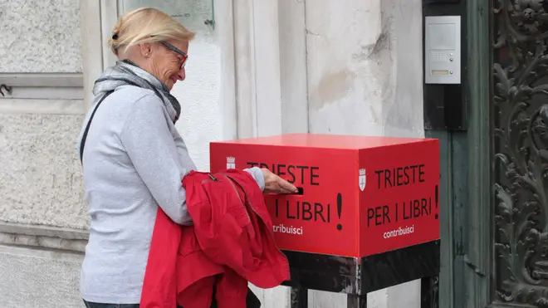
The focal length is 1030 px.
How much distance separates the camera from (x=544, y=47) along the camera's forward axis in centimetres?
423

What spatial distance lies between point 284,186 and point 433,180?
20.0 inches

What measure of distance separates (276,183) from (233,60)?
62.9 inches

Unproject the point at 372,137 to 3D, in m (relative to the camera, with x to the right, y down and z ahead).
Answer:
(0.34, -0.06, 3.54)

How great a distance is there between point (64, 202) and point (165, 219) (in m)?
2.64

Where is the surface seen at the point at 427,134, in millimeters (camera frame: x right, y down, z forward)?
(670, -83, 4516)

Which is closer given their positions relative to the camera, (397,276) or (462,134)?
(397,276)

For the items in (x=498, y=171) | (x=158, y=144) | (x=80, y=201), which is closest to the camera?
(x=158, y=144)

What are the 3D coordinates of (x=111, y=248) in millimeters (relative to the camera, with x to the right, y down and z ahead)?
(-493, 288, 3139)

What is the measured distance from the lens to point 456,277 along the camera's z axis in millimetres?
4566

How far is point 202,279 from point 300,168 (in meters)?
0.46

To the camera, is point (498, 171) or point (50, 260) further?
point (50, 260)

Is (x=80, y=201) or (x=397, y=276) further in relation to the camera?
(x=80, y=201)

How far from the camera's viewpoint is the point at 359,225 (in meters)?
3.10

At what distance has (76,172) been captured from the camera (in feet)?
18.2

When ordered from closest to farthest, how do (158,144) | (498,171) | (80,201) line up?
(158,144), (498,171), (80,201)

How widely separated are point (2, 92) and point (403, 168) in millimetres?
3266

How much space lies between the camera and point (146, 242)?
10.2ft

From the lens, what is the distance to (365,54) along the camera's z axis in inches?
173

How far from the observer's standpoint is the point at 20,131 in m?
5.75

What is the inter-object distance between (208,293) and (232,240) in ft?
0.82

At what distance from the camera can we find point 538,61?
425 centimetres

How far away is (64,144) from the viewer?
557 cm
